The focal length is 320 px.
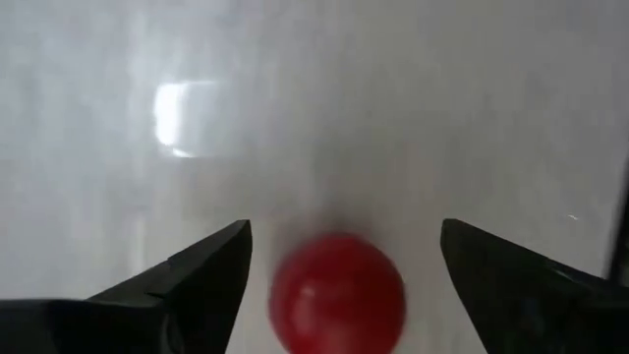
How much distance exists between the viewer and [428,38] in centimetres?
19.9

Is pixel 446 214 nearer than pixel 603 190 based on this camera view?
Yes

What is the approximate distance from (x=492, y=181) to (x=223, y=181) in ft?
0.593

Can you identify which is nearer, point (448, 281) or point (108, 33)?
point (108, 33)

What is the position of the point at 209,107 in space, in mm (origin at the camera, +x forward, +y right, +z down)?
(179, -61, -41)

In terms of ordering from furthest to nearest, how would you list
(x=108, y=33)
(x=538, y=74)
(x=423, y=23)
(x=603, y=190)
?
(x=603, y=190) → (x=538, y=74) → (x=423, y=23) → (x=108, y=33)

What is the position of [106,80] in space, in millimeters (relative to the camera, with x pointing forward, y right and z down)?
(167, -112, -53)

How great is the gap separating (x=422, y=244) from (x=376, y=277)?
0.073 metres

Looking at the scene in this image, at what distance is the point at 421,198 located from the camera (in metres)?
0.212

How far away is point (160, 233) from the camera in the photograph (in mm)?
182

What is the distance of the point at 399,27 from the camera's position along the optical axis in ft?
0.639

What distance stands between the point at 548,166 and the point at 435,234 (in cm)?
10.0

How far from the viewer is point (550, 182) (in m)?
0.232

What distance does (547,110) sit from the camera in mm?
223

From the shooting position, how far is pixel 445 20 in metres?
0.200

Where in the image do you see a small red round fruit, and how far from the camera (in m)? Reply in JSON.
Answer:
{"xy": [336, 294], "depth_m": 0.148}

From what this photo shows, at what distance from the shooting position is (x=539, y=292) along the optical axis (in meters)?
0.065

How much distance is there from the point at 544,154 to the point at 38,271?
0.328 meters
